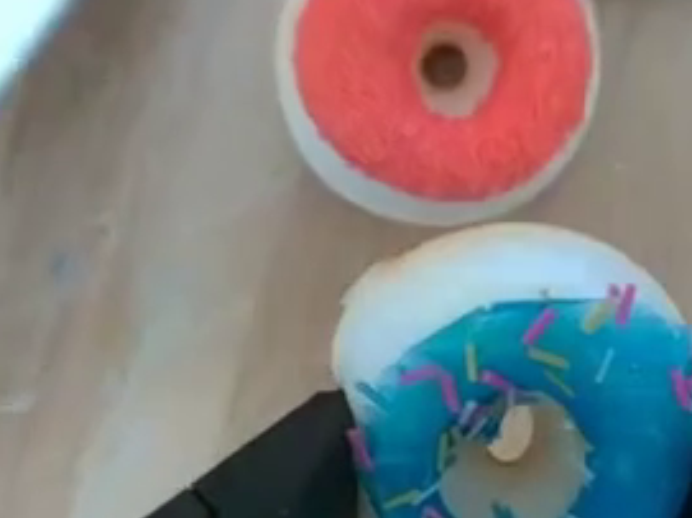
Operator: Looking at this photo, is the tiny blue donut near (524, 407) or the red donut near (445, 57) farther from where the picture was taken?
Robot: red donut
Operator: Looking at this photo, is the spot at (238, 475) or the spot at (432, 149) farther from where the picture was taken?
Robot: spot at (432, 149)
Operator: Looking at this photo, is the spot at (131, 355) or the spot at (338, 103) farther from where the picture was taken?
Robot: spot at (131, 355)
Operator: please estimate depth for the spot at (471, 389)
In inches, please. Just the number.
Robot: 3.5
